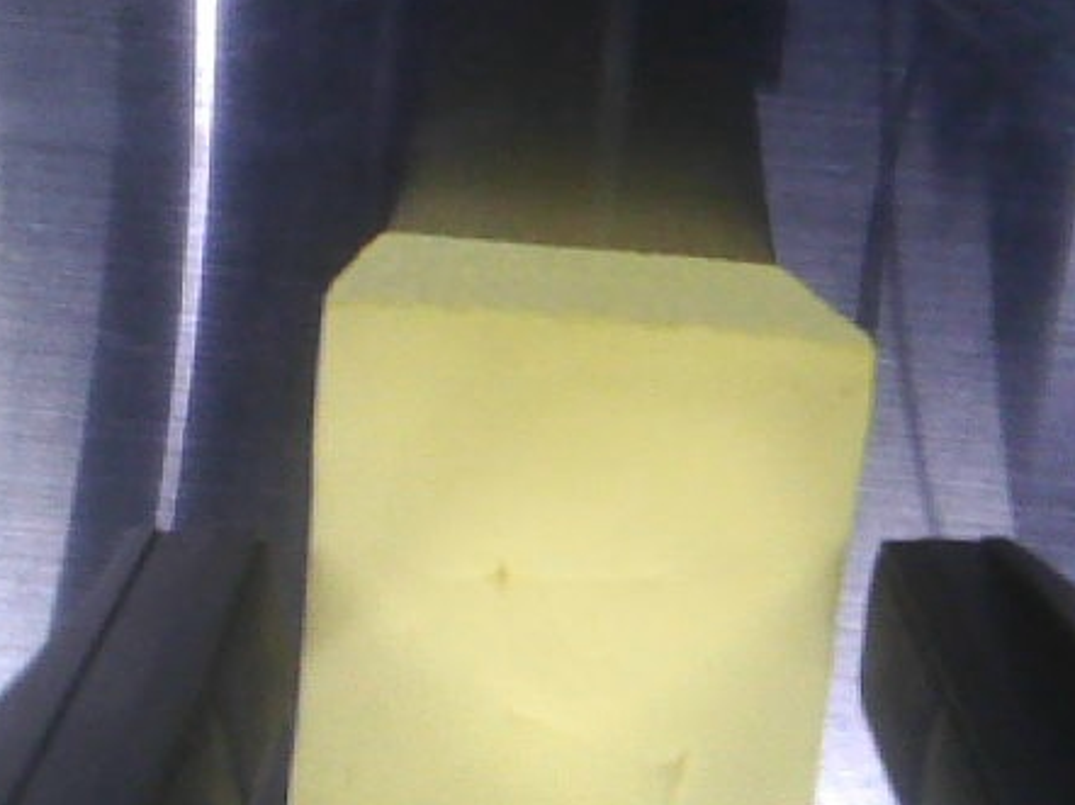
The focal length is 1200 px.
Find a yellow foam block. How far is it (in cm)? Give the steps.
Position in the image: (587, 456)
Opposite edges: (313, 538), (837, 580)
Size in the image = √((837 − 313)² + (580 − 538)²) = 526 px
Physical size ≈ 5.4 cm
Depth = focal length × physical size / size in the image = 1200 × 5.4 / 526 = 12.3 cm
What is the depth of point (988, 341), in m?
0.178
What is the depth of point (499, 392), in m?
0.122
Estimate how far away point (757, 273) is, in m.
0.165
